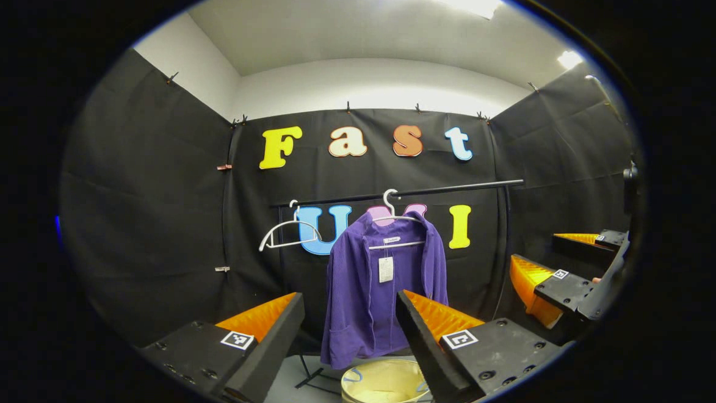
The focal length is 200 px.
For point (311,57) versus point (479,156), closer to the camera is point (479,156).
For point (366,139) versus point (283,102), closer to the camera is point (366,139).
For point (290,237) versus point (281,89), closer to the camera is point (290,237).
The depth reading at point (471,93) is 1.51 m.
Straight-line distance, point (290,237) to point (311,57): 2.27 m.
